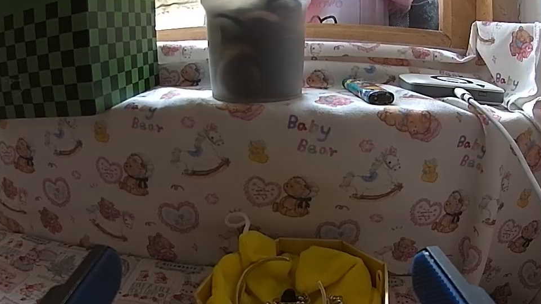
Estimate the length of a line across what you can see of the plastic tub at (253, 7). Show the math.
Actual size ≈ 7.6 cm
Edges: (207, 37), (304, 30)
Size in pixels = sqrt((304 - 207)^2 + (37 - 30)^2) = 97 px
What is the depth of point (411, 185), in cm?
24.3
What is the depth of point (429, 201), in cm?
24.6
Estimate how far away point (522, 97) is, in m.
0.236
